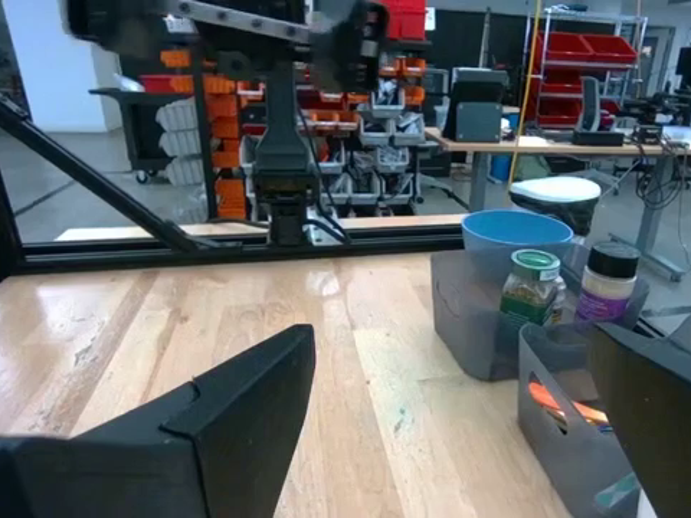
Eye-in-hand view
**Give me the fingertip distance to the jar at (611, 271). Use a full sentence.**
The jar at (611, 271) lies roughly 37.4cm from the fingertips.

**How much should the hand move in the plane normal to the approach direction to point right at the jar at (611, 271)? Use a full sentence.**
In gripper coordinates, pointing the fingers straight at the jar at (611, 271) calls for a shift of 18.3cm to the right and 10.6cm down.

